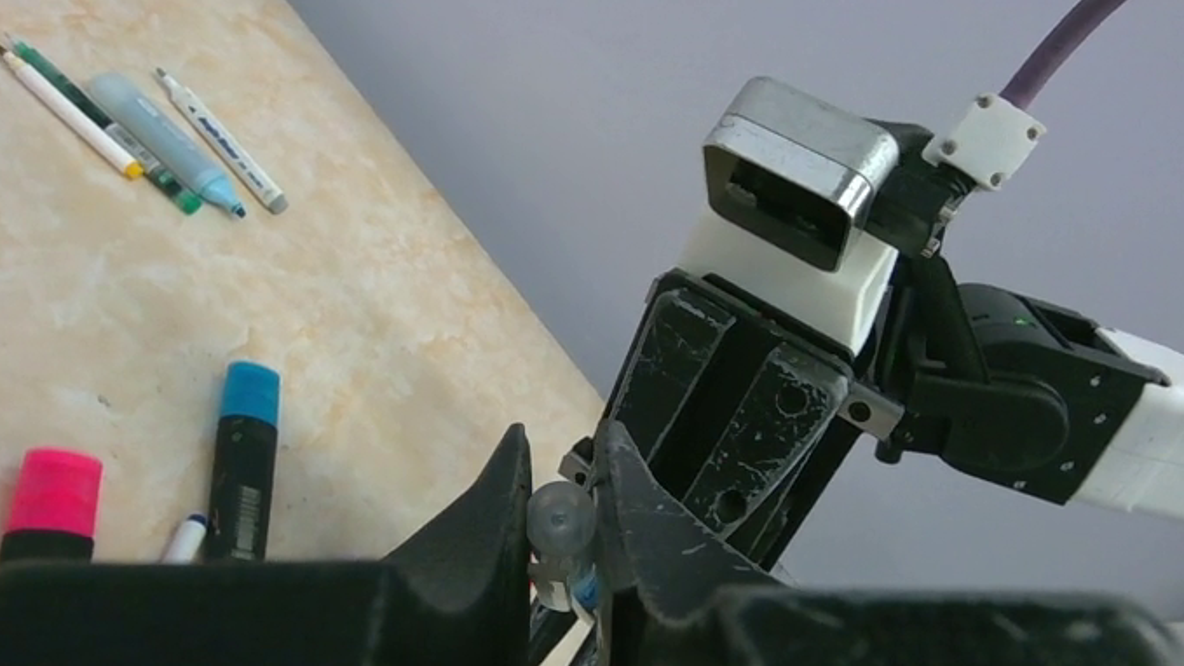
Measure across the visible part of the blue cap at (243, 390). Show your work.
Real size: about 2.5 cm
Opposite edges: (223, 387), (278, 397)
Size in the image = sqrt((278 - 223)^2 + (397 - 387)^2) = 56 px
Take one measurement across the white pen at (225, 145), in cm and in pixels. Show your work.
Real size: about 11.5 cm
Opposite edges: (156, 68), (283, 210)
Size in the image = sqrt((283 - 156)^2 + (210 - 68)^2) = 191 px
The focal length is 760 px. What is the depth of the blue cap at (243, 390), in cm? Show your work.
Distance from the camera = focal length * real size / size in the image = 760 * 2.5 / 56 = 33.9 cm
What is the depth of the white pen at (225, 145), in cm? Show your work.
Distance from the camera = focal length * real size / size in the image = 760 * 11.5 / 191 = 45.8 cm
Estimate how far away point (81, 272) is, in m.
0.341
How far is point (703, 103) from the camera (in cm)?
62.6
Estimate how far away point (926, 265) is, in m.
0.258
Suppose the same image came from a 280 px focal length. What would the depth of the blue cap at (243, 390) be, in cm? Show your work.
Distance from the camera = focal length * real size / size in the image = 280 * 2.5 / 56 = 12.5 cm
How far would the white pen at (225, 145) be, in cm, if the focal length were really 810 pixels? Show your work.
Distance from the camera = focal length * real size / size in the image = 810 * 11.5 / 191 = 48.8 cm
